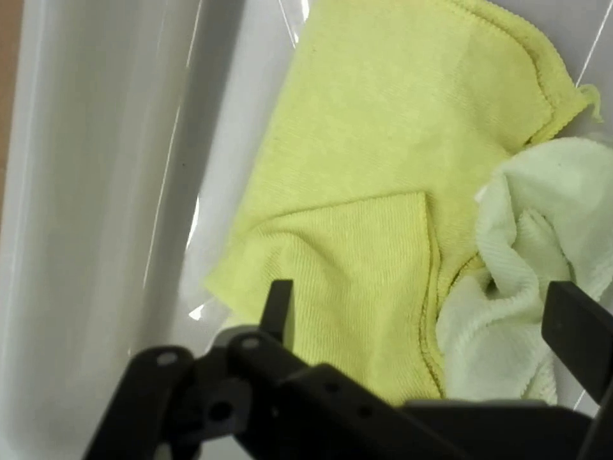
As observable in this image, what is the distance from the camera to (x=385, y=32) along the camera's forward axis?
9.50 inches

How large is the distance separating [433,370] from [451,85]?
0.147 metres

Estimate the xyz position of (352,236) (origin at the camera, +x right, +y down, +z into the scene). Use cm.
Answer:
(2.6, 0.4, 25.9)

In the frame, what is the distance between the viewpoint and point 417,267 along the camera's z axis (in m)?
0.252

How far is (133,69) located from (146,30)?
0.068 ft

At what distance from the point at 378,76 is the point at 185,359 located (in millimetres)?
189

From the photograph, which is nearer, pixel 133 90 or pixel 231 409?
pixel 231 409

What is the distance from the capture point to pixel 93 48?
0.216 metres

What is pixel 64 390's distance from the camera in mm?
294

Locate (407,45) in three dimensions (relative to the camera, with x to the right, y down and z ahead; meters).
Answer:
(0.052, -0.096, 0.240)

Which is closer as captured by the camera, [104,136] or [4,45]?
[104,136]

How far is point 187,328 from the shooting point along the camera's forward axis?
324mm

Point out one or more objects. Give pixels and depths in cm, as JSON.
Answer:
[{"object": "yellow cloth", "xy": [394, 115], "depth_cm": 24.9}, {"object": "green cloth", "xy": [589, 191], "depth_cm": 19.6}]

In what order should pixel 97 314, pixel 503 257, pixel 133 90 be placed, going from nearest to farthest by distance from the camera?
1. pixel 503 257
2. pixel 133 90
3. pixel 97 314

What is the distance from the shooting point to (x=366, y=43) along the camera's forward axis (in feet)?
0.801

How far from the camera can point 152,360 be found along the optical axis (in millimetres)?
106

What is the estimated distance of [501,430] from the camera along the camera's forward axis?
8.6 centimetres

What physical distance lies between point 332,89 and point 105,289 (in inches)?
7.20
